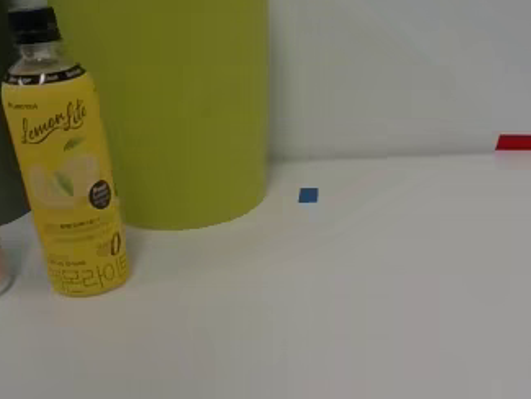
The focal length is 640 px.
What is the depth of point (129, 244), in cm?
57.4
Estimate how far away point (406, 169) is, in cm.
71.2
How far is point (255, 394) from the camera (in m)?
0.387
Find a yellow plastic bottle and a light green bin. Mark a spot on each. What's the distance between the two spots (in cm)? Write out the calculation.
Yellow plastic bottle: at (54, 116), depth ~ 42.8 cm
Light green bin: at (178, 69), depth ~ 51.6 cm
Offset in the image plane ~ 8.9 cm
Depth offset = 51.6 - 42.8 = 8.8 cm
Straight-line distance = sqrt(offset in the image plane**2 + depth offset**2) = sqrt(8.9**2 + 8.8**2) = 12.5 cm
